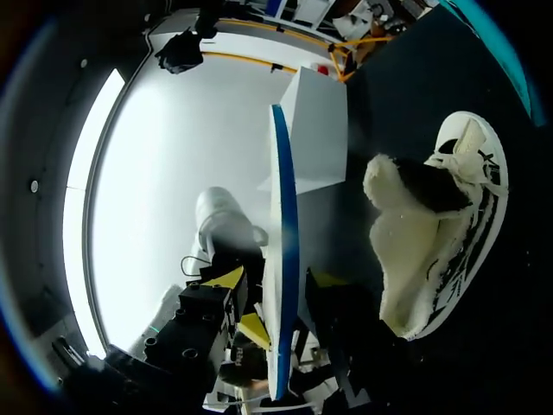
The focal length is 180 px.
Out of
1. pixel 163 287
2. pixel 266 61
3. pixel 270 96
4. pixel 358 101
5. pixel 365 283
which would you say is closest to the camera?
pixel 365 283

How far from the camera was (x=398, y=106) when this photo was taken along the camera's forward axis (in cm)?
22.9

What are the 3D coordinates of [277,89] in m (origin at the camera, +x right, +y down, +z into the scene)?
(-0.003, -1.211, 1.636)

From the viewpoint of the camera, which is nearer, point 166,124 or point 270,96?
point 166,124

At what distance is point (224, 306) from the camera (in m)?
0.071

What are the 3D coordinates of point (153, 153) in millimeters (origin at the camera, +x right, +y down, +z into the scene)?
(-1170, -489, 1379)

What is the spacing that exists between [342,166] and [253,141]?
1367mm

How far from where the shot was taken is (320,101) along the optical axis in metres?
0.378

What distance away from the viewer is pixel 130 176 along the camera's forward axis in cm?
132.2

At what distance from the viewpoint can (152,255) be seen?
1373 millimetres

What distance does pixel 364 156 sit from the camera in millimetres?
323

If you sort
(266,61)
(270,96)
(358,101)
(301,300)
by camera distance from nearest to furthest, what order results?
1. (358,101)
2. (301,300)
3. (266,61)
4. (270,96)

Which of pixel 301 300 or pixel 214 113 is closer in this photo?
pixel 301 300

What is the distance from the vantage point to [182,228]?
57.64 inches

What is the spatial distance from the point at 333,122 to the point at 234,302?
1.351 feet

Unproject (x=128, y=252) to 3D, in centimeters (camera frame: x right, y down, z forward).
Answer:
(-146.4, 46.3, 129.9)

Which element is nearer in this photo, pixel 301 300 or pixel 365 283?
pixel 365 283

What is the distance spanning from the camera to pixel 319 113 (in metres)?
0.373

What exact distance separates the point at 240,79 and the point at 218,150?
82.9 cm

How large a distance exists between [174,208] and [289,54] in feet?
6.711

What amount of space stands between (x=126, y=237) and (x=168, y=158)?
0.877 meters

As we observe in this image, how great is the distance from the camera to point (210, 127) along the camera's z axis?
4.922 feet

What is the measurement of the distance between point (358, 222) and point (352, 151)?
15.7 centimetres
